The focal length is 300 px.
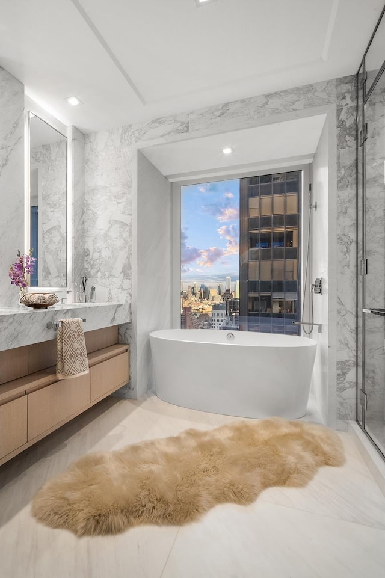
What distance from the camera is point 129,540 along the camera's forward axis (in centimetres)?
120

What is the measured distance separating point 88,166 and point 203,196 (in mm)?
1269

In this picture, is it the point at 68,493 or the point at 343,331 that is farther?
the point at 343,331

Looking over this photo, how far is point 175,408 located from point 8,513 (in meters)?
1.39

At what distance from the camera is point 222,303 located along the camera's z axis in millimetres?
3385

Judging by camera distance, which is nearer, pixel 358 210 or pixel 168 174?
pixel 358 210

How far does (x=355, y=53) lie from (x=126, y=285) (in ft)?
7.96

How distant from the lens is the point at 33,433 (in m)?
1.66

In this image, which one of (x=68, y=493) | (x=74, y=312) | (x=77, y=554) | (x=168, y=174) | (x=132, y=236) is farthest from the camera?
(x=168, y=174)

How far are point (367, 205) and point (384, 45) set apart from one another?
86 centimetres

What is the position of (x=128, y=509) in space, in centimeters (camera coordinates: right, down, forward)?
(-29, 98, 133)

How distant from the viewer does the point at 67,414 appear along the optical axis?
6.37 feet

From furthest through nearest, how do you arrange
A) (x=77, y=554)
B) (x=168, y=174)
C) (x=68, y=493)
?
(x=168, y=174), (x=68, y=493), (x=77, y=554)

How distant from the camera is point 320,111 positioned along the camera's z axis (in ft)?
7.25

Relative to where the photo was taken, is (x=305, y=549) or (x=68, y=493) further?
(x=68, y=493)

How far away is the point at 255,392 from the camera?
2.33 m

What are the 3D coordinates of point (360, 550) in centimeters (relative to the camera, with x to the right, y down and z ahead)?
(66, 102, 116)

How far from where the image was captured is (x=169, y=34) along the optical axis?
185 cm

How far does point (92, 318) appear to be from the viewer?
223cm

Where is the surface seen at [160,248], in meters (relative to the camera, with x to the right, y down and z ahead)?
(-0.35, -0.45, 3.26)

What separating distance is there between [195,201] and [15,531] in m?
3.13

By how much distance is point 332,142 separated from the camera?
2162 mm

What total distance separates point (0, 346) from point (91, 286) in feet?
4.93
